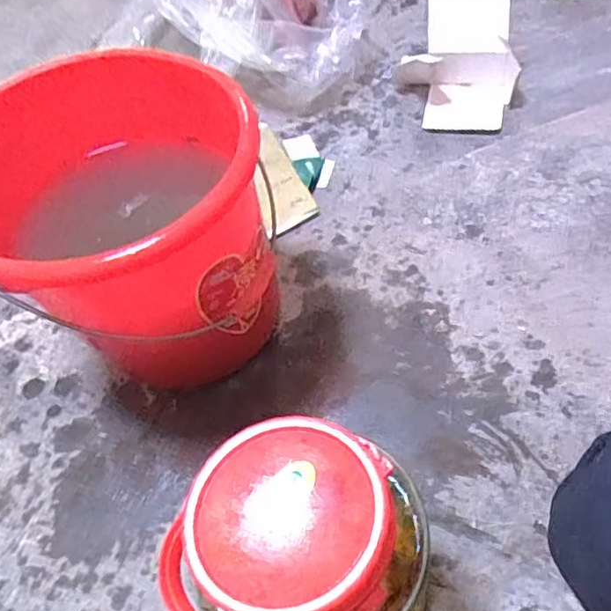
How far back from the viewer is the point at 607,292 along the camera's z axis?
0.743m

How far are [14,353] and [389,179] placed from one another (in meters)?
0.587

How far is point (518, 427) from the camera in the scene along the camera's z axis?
0.647m

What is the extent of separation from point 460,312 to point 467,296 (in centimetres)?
2.8

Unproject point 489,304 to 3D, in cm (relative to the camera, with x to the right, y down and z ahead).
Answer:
(25.4, -0.2, 76.2)

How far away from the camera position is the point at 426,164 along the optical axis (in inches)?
36.75

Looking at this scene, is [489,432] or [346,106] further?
[346,106]

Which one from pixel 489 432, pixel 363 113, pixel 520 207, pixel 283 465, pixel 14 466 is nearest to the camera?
pixel 283 465

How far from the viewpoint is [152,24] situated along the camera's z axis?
1.268m

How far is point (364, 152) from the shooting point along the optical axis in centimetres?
98.5

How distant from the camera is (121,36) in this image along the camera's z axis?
46.30 inches

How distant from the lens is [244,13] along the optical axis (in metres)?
1.089

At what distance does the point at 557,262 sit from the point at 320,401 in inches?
15.39

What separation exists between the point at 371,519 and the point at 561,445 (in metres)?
0.391

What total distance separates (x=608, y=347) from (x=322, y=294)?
0.392m

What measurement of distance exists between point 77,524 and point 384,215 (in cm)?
57.6

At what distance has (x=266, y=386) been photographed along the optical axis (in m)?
0.741

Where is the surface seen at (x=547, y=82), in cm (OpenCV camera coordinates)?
(44.2, -40.6, 102.9)

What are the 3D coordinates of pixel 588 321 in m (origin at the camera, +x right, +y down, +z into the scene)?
(0.380, 0.020, 0.723)

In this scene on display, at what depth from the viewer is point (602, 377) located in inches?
26.29

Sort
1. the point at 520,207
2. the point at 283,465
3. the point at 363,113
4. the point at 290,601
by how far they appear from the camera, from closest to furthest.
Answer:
the point at 290,601, the point at 283,465, the point at 520,207, the point at 363,113

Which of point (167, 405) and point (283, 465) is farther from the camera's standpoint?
point (167, 405)
